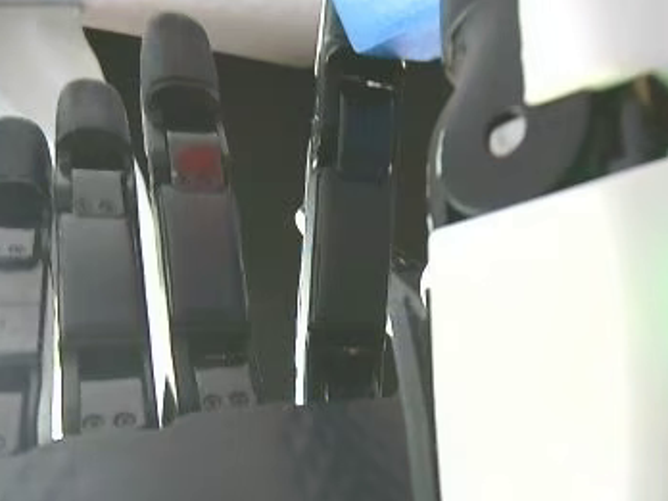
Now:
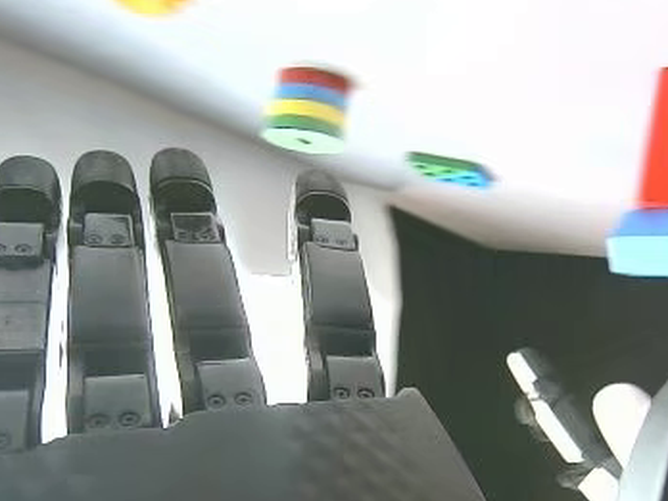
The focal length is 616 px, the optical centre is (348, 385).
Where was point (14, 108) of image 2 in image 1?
out of view
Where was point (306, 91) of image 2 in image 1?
out of view
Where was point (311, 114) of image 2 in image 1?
out of view
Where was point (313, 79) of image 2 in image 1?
out of view
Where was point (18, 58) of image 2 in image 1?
out of view
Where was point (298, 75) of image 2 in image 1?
out of view
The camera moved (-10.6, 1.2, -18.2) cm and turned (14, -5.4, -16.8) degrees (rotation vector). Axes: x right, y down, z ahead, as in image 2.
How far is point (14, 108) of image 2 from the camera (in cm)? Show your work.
In image 1: out of view, so can't triangulate
Depth ≈ 38.7 cm
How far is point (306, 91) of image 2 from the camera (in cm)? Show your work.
In image 1: out of view, so can't triangulate
Depth ≈ 34.7 cm
